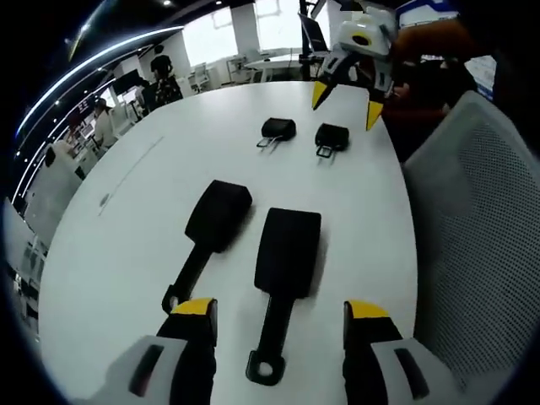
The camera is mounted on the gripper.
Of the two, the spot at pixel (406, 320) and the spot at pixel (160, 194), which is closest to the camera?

The spot at pixel (406, 320) sits closer.

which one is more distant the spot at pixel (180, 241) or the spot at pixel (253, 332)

The spot at pixel (180, 241) is farther.

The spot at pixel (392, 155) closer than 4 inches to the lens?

No.

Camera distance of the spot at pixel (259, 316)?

The spot at pixel (259, 316) sits about 5.3 inches away.

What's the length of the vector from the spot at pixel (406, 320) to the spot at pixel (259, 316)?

5.3 inches

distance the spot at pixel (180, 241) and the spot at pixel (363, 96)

About 23.4 inches, straight-line.

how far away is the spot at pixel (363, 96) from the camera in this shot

Estimated at 16.5 inches.

